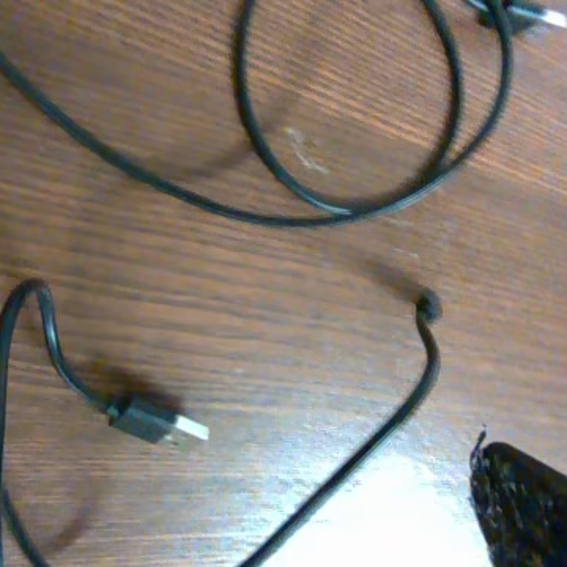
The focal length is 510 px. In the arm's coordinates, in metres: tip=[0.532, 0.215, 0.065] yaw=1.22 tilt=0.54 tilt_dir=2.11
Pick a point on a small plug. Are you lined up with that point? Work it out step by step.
Small plug: at (137, 418)
Where the gripper would land: (157, 379)
Gap right in the picture ≈ -0.007 m
Gap up in the picture ≈ -0.010 m
Picture right, in the arm's axes = (cos(yaw), sin(yaw)) = (cos(1.22), sin(1.22)) = (0.344, 0.939)
Picture up, in the arm's axes = (-sin(yaw), cos(yaw)) = (-0.939, 0.344)
Move = gap right × picture right + gap up × picture up = -0.007 × (0.344, 0.939) + (-0.010) × (-0.939, 0.344) = (0.007, -0.010) m
Target = tip + move = (0.532, 0.215) + (0.007, -0.010) = (0.539, 0.205) m
Length of the move = √(0.007² + (-0.010)²) = 0.012 m
Lined up (within 0.02 m)? 0.012 < 0.02, so yes
